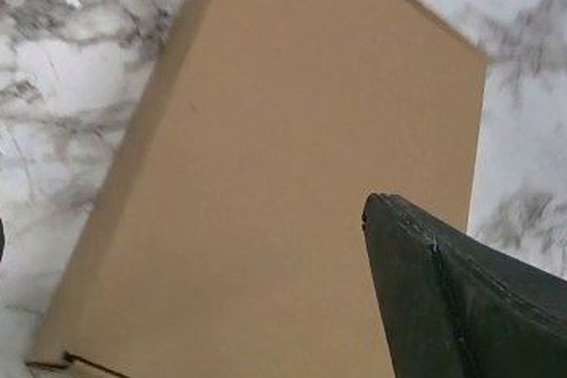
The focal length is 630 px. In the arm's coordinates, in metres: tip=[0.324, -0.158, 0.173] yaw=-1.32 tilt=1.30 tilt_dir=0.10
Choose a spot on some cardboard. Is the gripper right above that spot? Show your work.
Cardboard: at (215, 302)
Spot straight below the gripper: (22, 291)
Offset right in the picture ≈ 0.062 m
Offset up in the picture ≈ -0.009 m
Picture right, in the arm's axes = (cos(yaw), sin(yaw)) = (cos(-1.32), sin(-1.32)) = (0.248, -0.969)
Picture up, in the arm's axes = (-sin(yaw), cos(yaw)) = (0.969, 0.248)
Move = offset right * picture right + offset up * picture up = 0.062 * (0.248, -0.969) + (-0.009) * (0.969, 0.248) = (0.007, -0.062) m
Target = tip + move = (0.324, -0.158) + (0.007, -0.062) = (0.331, -0.220) m
Length of the move = sqrt(0.007^2 + (-0.062)^2) = 0.062 m
Lined up (within 0.02 m)? 0.062 >= 0.02, so no
